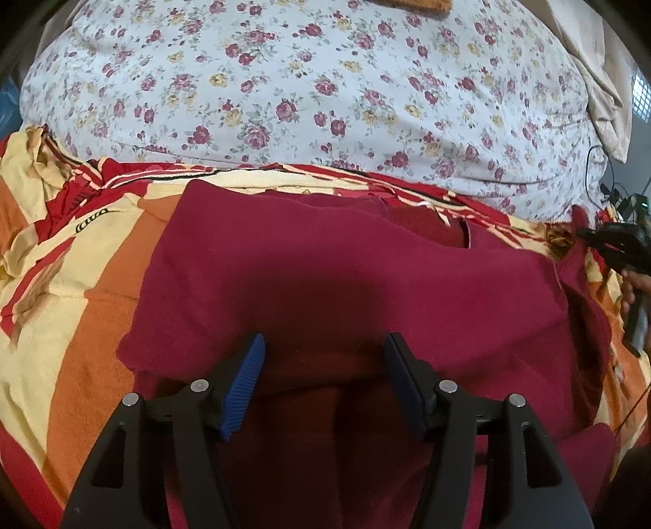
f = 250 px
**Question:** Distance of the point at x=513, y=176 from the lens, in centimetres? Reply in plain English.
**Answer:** I'd say 31.2 centimetres.

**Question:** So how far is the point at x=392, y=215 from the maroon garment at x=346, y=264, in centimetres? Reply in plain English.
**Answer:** I'd say 8.7 centimetres.

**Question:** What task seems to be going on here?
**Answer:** Handling or folding cloth

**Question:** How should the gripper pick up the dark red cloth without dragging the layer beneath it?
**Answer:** Pinch only the dark red fabric near an edge and lift it gently straight up.

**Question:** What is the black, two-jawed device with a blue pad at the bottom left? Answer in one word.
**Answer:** Gripper

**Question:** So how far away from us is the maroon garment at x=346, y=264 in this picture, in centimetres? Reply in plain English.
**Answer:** Maybe 14.1 centimetres.

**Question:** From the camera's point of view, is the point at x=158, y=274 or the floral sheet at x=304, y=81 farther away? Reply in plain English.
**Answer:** It's the floral sheet at x=304, y=81.

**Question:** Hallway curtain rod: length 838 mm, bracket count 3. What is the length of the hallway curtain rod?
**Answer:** The hallway curtain rod is 838 mm long.

